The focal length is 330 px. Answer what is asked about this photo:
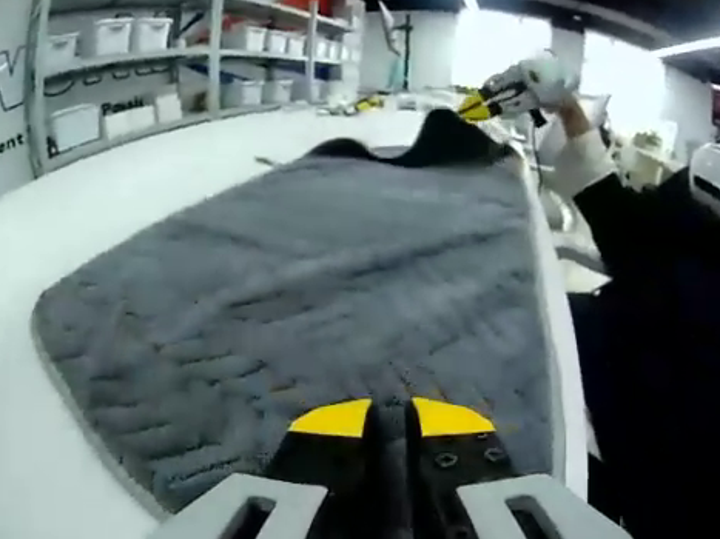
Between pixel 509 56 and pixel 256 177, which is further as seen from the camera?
pixel 509 56

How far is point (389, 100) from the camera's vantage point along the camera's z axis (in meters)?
1.574

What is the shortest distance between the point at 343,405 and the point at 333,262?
0.398 feet

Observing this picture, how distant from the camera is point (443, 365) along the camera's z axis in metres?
0.144

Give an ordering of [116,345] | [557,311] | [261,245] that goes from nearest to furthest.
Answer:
[116,345] < [557,311] < [261,245]

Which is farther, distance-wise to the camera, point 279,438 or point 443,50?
point 443,50

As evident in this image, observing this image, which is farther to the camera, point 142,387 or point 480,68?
point 480,68

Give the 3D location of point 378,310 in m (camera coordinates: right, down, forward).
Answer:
(0.010, 0.022, 0.177)

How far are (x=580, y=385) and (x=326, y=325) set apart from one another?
134 millimetres

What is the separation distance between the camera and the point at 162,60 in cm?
204.9

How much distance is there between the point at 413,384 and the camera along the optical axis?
0.135 meters

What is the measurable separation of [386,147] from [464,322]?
48.6 centimetres

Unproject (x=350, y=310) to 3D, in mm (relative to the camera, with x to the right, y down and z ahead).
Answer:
(-5, 22, 177)

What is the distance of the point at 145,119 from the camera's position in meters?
1.958

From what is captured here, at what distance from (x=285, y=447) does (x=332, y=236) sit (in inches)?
7.25

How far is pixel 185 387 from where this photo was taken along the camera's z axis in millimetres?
125

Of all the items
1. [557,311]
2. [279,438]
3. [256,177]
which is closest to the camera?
[279,438]

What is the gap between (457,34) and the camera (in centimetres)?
437.9

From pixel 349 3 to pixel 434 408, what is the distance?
217.73 inches

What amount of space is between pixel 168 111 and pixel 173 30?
0.900 m

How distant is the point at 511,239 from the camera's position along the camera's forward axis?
25.7cm

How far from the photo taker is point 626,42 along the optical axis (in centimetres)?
288.6

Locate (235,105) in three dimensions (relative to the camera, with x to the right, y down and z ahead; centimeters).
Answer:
(-126.0, -158.9, 276.2)
